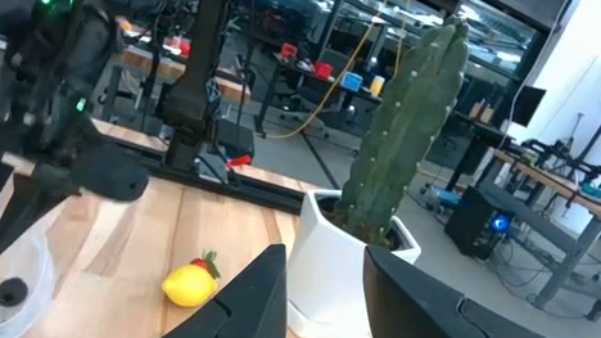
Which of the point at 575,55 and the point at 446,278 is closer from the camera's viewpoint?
the point at 446,278

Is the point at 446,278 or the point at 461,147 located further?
the point at 461,147

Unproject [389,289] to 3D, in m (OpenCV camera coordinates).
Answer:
(0.019, 0.026, 0.087)

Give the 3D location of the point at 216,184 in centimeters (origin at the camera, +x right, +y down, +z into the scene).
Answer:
(-14.5, 2.7, 71.9)

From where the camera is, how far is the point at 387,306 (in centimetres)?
8.8

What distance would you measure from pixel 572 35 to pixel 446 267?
3358 mm

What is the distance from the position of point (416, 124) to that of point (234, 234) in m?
0.330

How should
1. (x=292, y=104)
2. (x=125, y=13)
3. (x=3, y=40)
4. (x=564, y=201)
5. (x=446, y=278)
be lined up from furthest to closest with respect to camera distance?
(x=292, y=104) > (x=564, y=201) > (x=446, y=278) > (x=125, y=13) > (x=3, y=40)

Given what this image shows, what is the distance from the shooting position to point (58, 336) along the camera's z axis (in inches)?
13.65

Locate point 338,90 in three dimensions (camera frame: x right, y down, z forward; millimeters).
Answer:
(411, -848, 4632)

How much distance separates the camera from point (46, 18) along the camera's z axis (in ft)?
0.910

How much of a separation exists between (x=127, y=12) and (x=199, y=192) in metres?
0.400

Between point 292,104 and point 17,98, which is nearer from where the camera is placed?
point 17,98

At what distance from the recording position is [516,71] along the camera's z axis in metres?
5.065

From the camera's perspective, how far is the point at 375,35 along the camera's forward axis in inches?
183.36

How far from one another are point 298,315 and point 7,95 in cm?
34.3

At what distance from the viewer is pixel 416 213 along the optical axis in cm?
395.3

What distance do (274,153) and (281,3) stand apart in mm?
1639

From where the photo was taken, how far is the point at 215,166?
0.750 m

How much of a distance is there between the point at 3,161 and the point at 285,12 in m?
4.426

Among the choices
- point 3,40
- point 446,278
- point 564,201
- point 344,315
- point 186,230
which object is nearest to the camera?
point 3,40

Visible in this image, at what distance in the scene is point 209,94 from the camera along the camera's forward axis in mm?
662

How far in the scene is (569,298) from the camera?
342.4 centimetres
